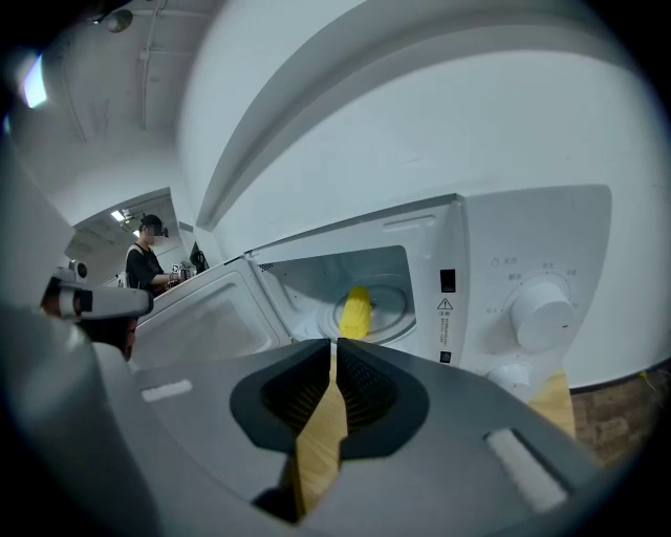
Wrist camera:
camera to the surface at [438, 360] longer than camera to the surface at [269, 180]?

no

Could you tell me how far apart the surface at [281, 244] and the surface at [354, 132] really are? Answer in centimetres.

44.5

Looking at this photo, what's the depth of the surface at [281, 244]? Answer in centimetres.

22.1

